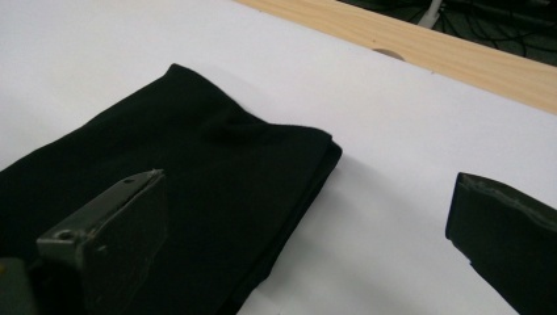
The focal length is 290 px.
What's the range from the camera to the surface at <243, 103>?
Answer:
25.4 cm
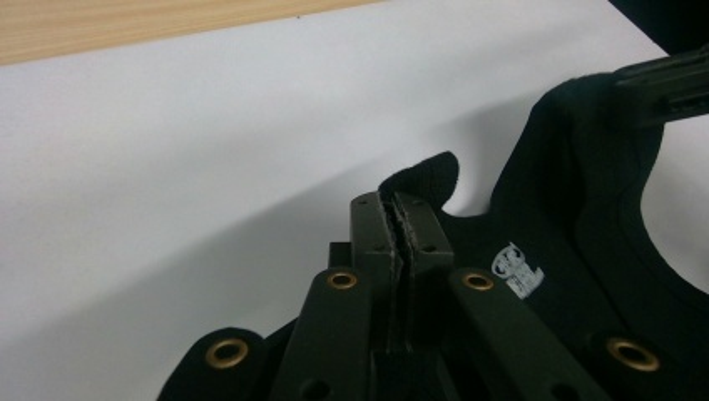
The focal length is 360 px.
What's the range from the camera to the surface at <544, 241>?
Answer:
20.3 cm
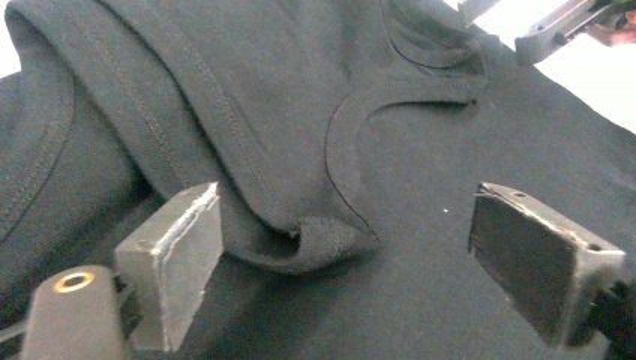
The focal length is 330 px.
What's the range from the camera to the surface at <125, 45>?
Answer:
12.8 cm
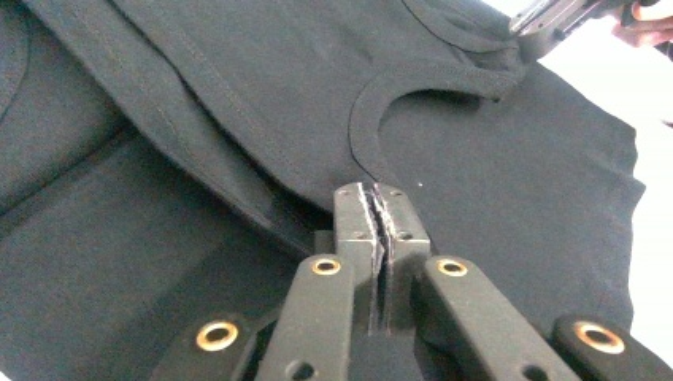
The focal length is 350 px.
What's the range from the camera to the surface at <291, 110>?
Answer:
16.7 cm
